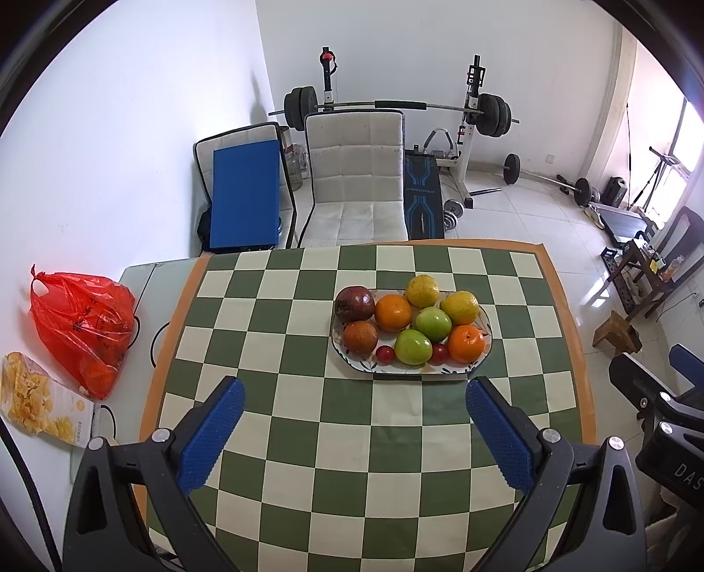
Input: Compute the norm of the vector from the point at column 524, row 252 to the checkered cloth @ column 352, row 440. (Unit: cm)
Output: 56.4 cm.
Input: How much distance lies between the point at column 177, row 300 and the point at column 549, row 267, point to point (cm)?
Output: 89.4 cm.
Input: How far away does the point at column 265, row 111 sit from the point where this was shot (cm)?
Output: 157.6 cm.
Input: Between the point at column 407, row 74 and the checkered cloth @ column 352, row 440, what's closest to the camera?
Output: The checkered cloth @ column 352, row 440.
